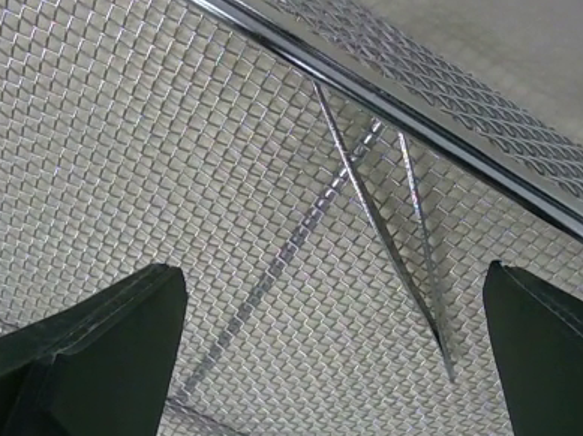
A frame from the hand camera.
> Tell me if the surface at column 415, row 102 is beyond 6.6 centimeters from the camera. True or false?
true
